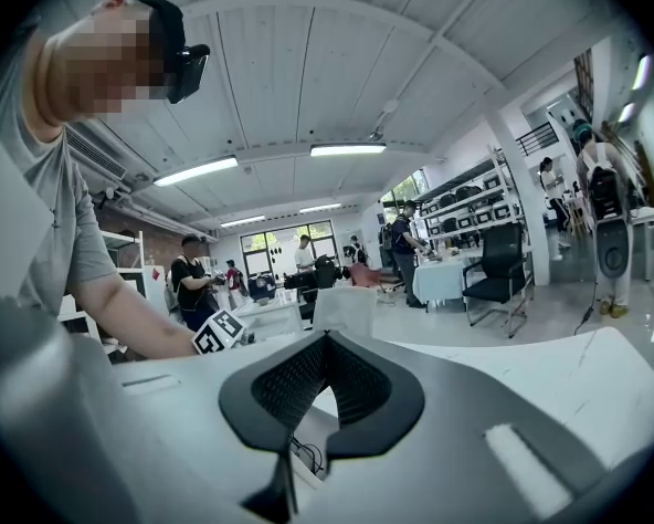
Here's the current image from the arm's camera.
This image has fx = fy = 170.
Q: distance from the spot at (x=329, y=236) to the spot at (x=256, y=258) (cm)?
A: roughly 218.2 cm
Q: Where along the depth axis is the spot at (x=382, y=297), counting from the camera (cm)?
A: roughly 336.7 cm
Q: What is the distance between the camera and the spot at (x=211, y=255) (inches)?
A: roughly 177.5 in
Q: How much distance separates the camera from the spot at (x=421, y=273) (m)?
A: roughly 2.047 m
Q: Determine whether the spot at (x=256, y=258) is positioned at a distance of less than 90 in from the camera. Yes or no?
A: no
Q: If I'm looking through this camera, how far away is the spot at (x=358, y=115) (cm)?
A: roughly 180.7 cm
